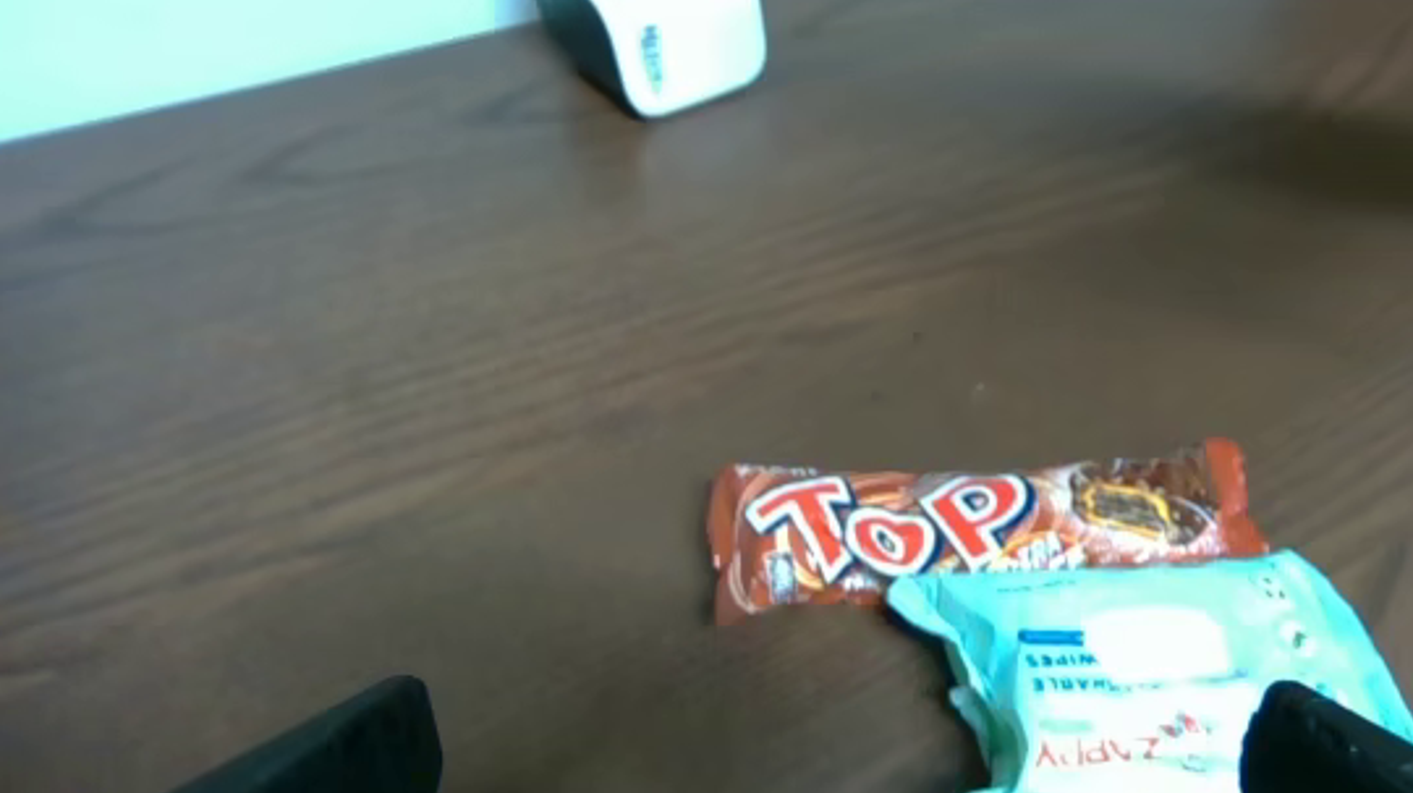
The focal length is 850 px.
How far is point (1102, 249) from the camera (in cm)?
37.8
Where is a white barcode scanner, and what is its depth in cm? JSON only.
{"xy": [652, 17], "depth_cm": 41.1}
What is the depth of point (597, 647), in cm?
24.6
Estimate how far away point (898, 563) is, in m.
0.253
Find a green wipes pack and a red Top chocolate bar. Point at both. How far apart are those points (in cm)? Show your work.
Green wipes pack: pixel (1118, 663), depth ≈ 20.9 cm
Red Top chocolate bar: pixel (815, 532), depth ≈ 25.7 cm
Offset across the image ≈ 8.0 cm
Depth offset = 25.7 − 20.9 = 4.8 cm
Total distance = √(offset across the image² + depth offset²) = √(8.0² + 4.8²) = 9.3 cm
